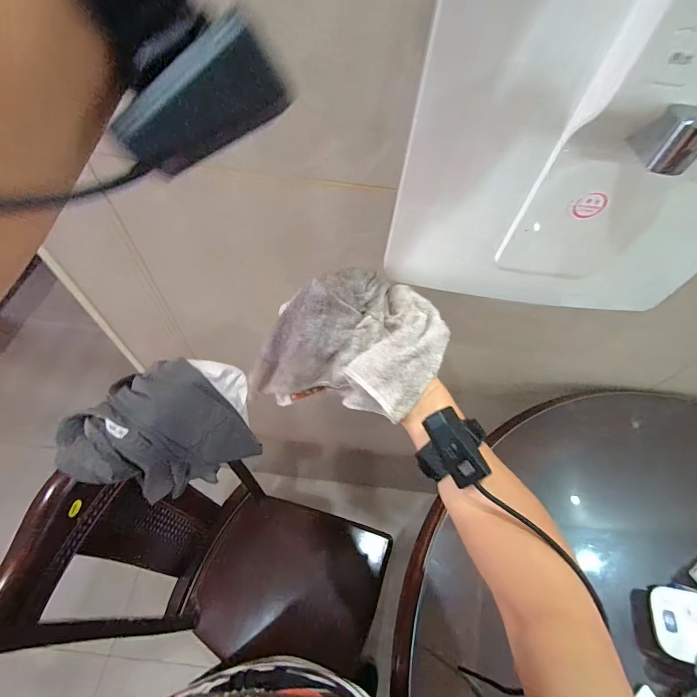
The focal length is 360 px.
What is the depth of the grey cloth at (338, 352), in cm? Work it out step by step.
Edges: (278, 312), (434, 379)
Actual span ≈ 21.1 cm
Apparent span = √((434 - 278)² + (379 - 312)²) = 170 px
Distance from the camera = focal length · actual span / apparent span = 360 · 21.1 / 170 = 44.7 cm
